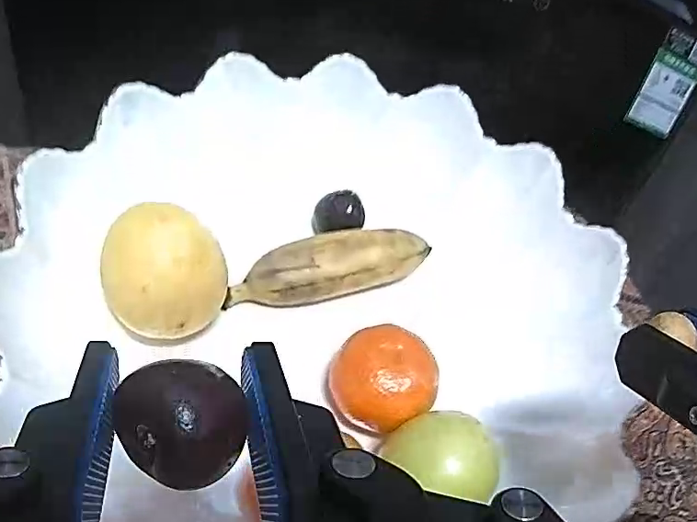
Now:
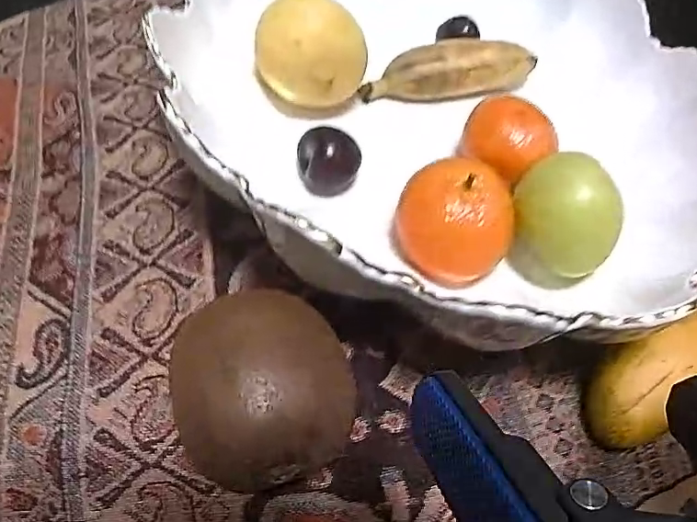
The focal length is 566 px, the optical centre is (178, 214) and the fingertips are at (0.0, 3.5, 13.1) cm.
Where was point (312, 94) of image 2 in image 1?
[164, 330]
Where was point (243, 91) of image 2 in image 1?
[89, 323]
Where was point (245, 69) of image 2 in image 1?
[90, 293]
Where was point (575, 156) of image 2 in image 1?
[450, 417]
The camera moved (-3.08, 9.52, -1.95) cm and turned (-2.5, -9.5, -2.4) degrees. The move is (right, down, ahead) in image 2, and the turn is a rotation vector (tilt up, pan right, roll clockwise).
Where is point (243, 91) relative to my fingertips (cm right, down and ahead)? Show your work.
Same point in image 1: (89, 323)
Lens distortion: small
With the camera's turn undone = (89, 323) rotated by (2.5, 9.5, 2.4) degrees = (180, 295)
Disparity in y = 295 − 91 = 204 px
Pixels from centre = 295 − 214 = 81 px
Depth = (focal length × move down − pixels from centre × move ahead) ÷ disparity = (566 × 9.52 − 81 × (-1.95)) ÷ 204 = (5388.32 − (-157.95)) ÷ 204 = 5546.27 ÷ 204 = 27.2 cm
Right of the camera ≈ 3.2 cm
Down from the camera ≈ -6.1 cm
From the fingertips = (right, down, depth) − fingertips = (3.2, -6.1, 27.2) − (0.0, 3.5, 13.1) = (3.2, -9.6, 14.1) cm
If I closed now, would that point be between the fingertips? no
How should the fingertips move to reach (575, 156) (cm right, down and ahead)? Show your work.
Same point in image 1: (450, 417)
Lens distortion: too large to triangulate
Estimated depth ≈ 17.7 cm
Right of the camera ≈ 15.2 cm
Down from the camera ≈ -2.2 cm
From the fingertips = (right, down, depth) − fingertips = (15.2, -2.2, 17.7) − (0.0, 3.5, 13.1) = (15.2, -5.7, 4.6) cm
If I closed now, would that point be between the fingertips? no
